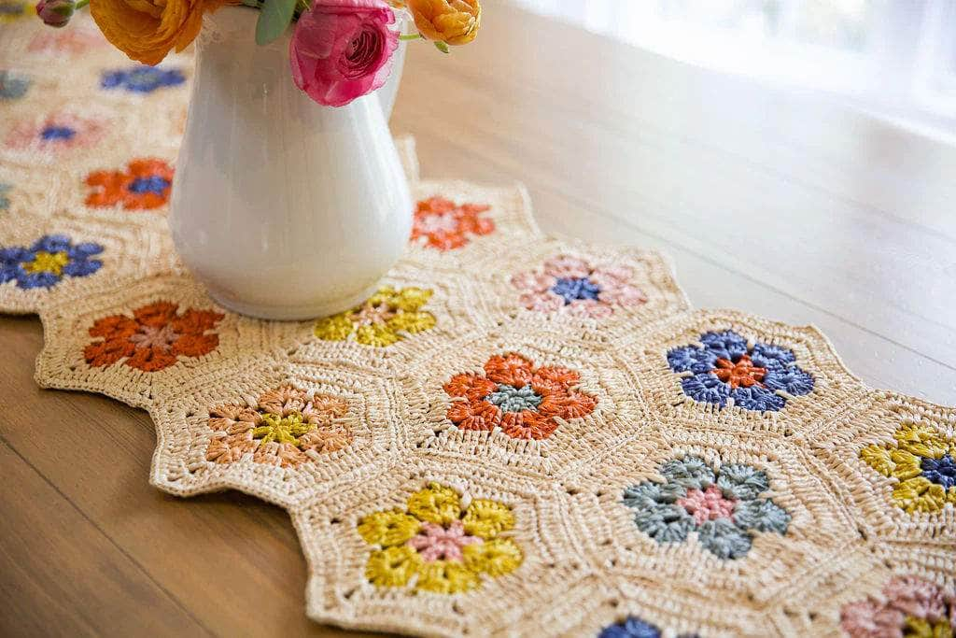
the white ceramic pitcher @ (x=284, y=182) est. width = 14.7cm
depth of the white ceramic pitcher @ (x=284, y=182) = 94.5cm
